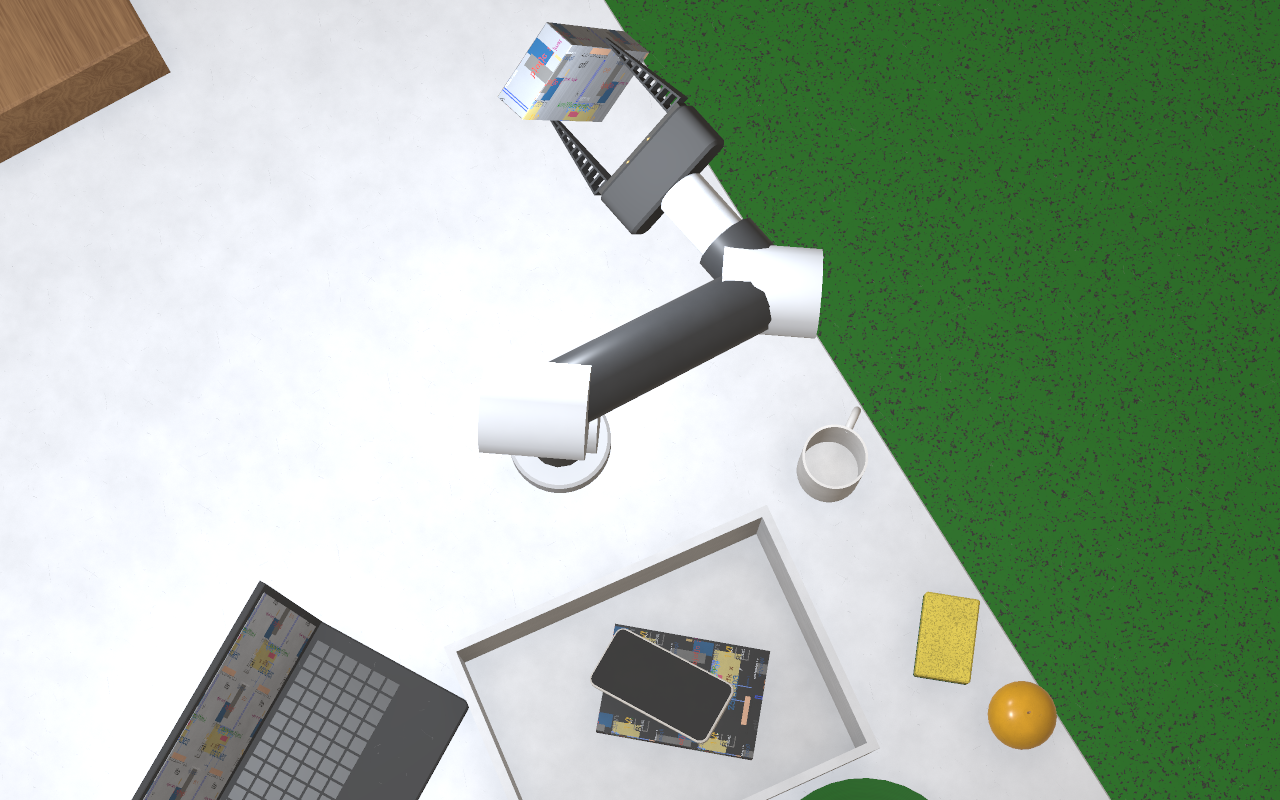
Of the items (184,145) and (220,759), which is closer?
(220,759)

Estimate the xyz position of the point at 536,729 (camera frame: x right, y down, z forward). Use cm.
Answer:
(-12.1, 38.6, 234.8)

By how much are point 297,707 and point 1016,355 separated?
1.513 m

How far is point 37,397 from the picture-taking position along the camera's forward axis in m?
2.442

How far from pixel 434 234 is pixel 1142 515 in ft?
4.618

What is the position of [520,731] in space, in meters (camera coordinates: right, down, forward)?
(-0.140, 0.388, 2.347)

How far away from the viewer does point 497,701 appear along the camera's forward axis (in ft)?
7.727

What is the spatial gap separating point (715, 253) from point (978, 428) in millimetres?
1373

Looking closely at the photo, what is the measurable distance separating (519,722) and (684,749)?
0.642ft

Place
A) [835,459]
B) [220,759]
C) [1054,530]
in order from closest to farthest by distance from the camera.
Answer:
1. [220,759]
2. [835,459]
3. [1054,530]

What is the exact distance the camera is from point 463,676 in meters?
2.245

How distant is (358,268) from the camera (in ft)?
8.140

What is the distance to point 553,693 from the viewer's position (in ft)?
7.735

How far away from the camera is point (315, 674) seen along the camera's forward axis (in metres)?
2.353

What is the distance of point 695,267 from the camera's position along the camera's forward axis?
248.3 centimetres

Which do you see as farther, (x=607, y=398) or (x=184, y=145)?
(x=184, y=145)

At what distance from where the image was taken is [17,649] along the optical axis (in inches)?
93.34
